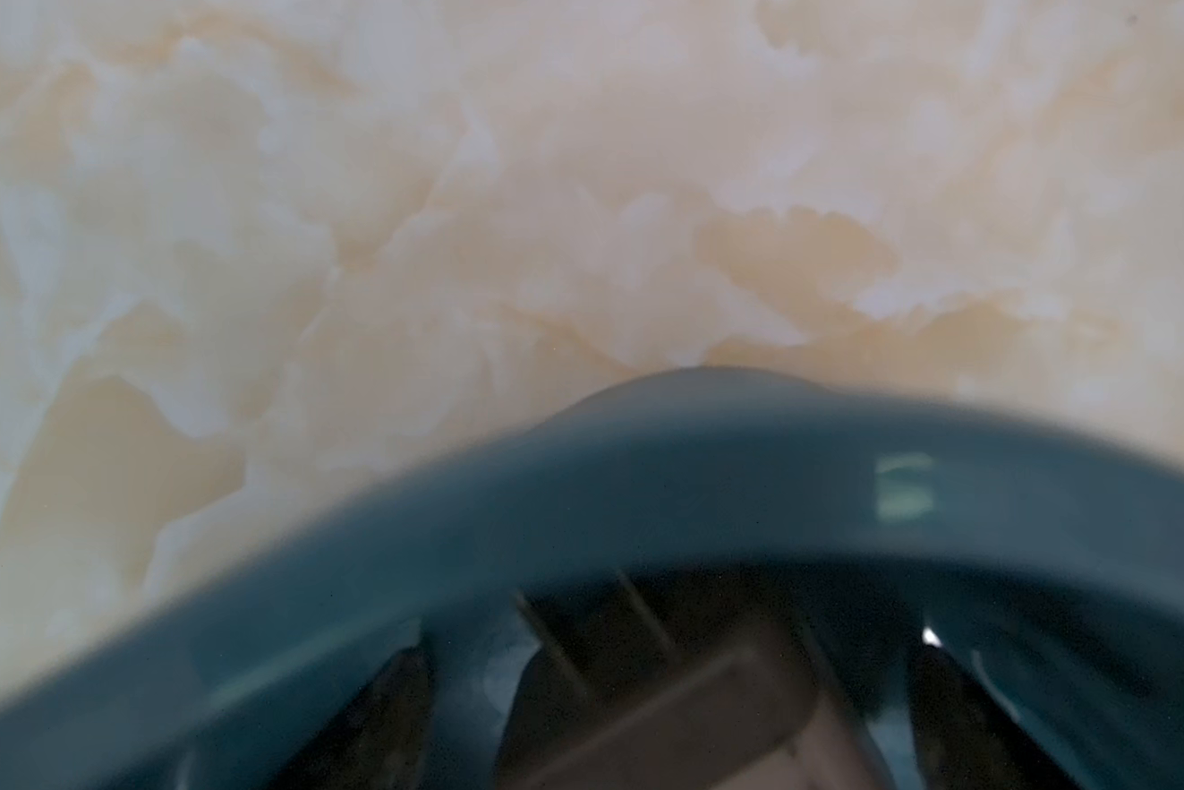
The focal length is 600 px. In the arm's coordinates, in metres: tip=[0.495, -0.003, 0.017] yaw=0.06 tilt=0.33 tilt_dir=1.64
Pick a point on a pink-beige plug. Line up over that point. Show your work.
Pink-beige plug: pixel (694, 764)
Going straight down, the gripper lands at: (677, 704)
Gap right in the picture ≈ 0.002 m
Gap up in the picture ≈ 0.011 m, after correcting for the viewing angle (in raw pixels, the point is below the landing spot)
Picture right, in the arm's axes = (cos(yaw), sin(yaw)) = (cos(0.06), sin(0.06)) = (0.998, 0.060)
Picture up, in the arm's axes = (-sin(yaw), cos(yaw)) = (-0.060, 0.998)
Move = gap right × picture right + gap up × picture up = 0.002 × (0.998, 0.060) + 0.011 × (-0.060, 0.998) = (0.001, 0.011) m
Goal = tip + move = (0.495, -0.003) + (0.001, 0.011) = (0.496, 0.008) m
Length of the move = √(0.001² + 0.011²) = 0.011 m
Lined up to begin with (within 0.02 m)? 0.011 < 0.02, so yes
